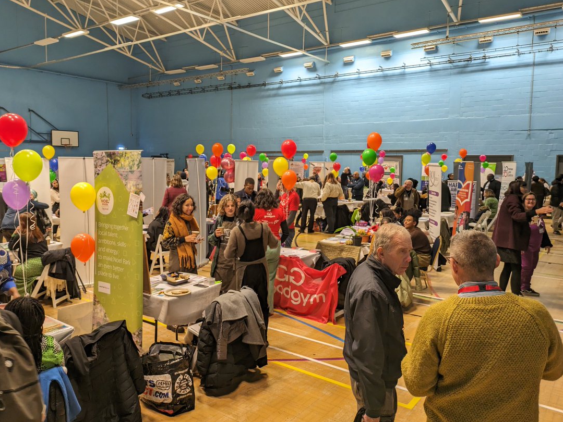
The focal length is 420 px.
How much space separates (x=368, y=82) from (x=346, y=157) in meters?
2.74

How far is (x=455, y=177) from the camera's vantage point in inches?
419

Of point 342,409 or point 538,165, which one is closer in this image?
point 342,409

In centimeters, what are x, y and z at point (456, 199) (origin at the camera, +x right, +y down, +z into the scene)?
(348, -23, 845)

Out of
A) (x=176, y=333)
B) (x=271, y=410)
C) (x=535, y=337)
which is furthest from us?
(x=176, y=333)

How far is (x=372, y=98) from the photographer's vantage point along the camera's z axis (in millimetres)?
14874

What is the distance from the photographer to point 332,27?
606 inches

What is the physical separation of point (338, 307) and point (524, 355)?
3891 mm

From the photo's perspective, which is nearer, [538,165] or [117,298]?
[117,298]

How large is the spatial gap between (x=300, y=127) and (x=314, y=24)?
12.4 feet

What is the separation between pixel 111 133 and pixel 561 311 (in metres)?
20.7

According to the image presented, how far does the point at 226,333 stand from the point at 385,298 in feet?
5.82

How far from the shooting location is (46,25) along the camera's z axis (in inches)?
664

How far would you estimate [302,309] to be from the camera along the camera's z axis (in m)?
5.20

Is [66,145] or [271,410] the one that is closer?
[271,410]

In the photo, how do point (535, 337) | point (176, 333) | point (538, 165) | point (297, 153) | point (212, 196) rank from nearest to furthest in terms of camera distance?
point (535, 337) < point (176, 333) < point (212, 196) < point (538, 165) < point (297, 153)

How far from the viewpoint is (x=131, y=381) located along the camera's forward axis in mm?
2810

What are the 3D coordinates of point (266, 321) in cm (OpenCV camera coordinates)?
(-15, 108, 412)

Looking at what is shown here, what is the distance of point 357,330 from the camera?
76.1 inches

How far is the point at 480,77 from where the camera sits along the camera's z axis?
12815mm

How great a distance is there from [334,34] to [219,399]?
14.7m

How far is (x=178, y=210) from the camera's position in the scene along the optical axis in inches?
183

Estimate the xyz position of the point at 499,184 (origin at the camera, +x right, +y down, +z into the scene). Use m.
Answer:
(5.47, -0.67, 10.72)
